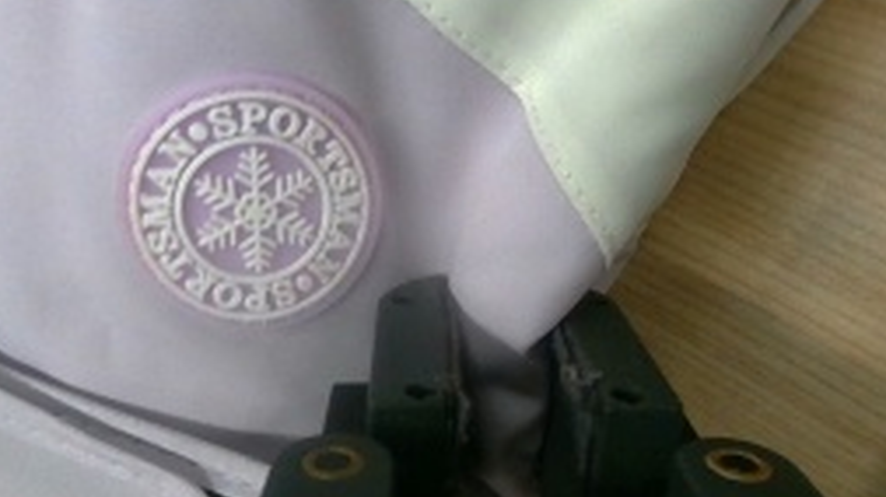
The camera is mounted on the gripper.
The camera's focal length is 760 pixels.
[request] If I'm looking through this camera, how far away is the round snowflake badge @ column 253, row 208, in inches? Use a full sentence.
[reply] Relative to the camera, the round snowflake badge @ column 253, row 208 sits at a depth of 3.5 in.
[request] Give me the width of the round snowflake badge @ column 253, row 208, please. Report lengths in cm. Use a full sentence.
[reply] The physical width of the round snowflake badge @ column 253, row 208 comes out to 2.8 cm.
